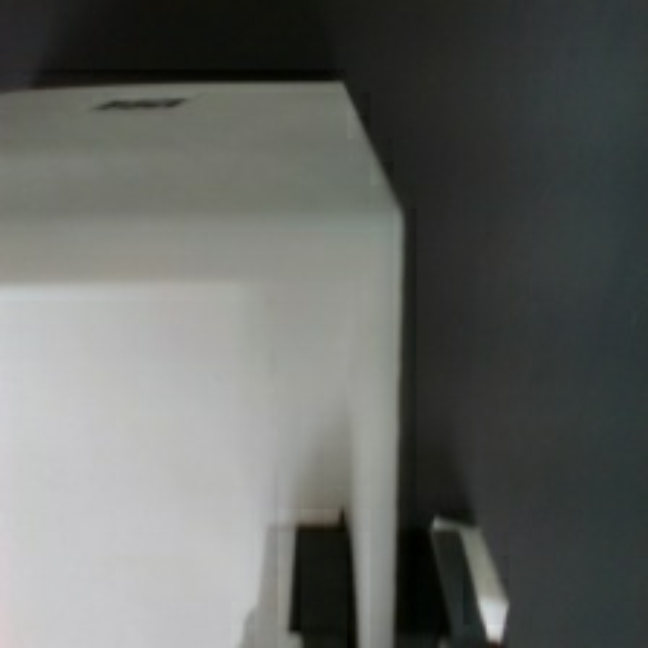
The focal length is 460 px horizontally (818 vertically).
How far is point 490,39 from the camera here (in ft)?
0.557

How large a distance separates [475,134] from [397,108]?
31 millimetres

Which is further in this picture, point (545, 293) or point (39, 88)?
point (545, 293)

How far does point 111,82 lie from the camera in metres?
0.165

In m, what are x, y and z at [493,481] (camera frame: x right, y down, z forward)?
(0.073, 0.041, 0.204)

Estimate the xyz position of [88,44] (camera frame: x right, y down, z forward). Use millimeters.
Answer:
(-85, -55, 163)

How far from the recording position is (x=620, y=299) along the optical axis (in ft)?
0.626

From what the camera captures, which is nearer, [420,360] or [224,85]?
[224,85]

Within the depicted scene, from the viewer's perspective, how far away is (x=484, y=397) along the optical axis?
19.6cm

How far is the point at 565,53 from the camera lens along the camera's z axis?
17.2 centimetres

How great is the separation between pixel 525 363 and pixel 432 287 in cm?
4.5

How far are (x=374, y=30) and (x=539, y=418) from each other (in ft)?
0.383

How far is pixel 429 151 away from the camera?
0.176 m

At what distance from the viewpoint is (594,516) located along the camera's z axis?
8.23 inches

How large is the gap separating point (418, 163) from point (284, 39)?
0.185 feet

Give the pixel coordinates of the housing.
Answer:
(189, 319)

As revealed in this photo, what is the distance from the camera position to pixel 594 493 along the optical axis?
0.207 metres
